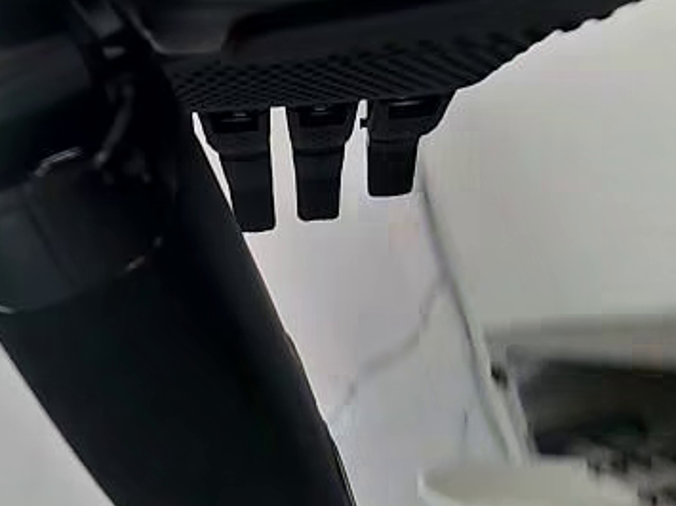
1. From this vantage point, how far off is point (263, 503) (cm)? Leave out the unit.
7.4
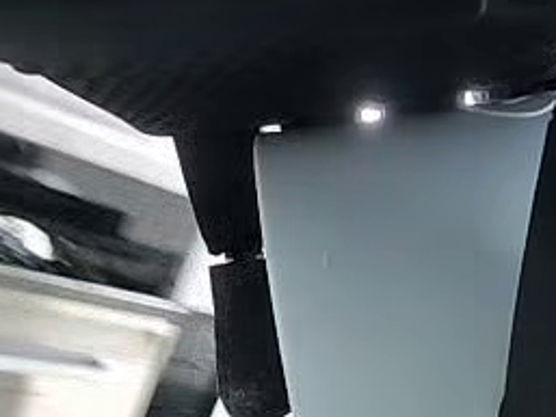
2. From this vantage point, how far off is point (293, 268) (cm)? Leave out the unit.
9.6
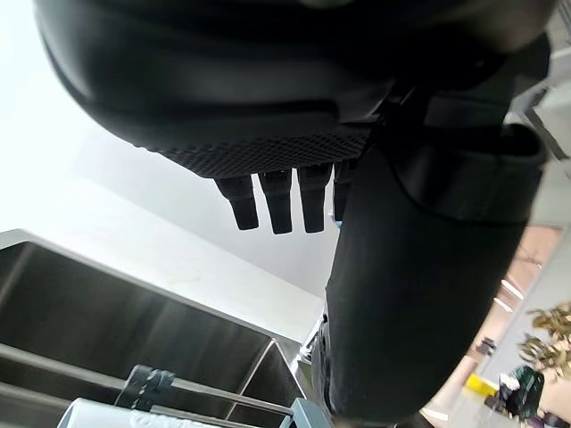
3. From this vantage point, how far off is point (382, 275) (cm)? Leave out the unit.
6.3
